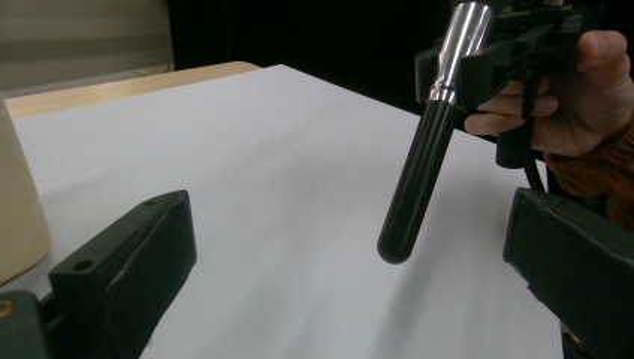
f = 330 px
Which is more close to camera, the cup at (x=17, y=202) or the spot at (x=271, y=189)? the cup at (x=17, y=202)
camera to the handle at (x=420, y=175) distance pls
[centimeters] 14.8 cm
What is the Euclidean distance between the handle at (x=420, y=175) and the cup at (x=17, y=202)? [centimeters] 20.3 cm
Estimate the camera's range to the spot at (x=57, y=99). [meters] 0.407 m
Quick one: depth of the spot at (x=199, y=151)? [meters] 0.337 m
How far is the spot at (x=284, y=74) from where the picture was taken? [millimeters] 615 mm
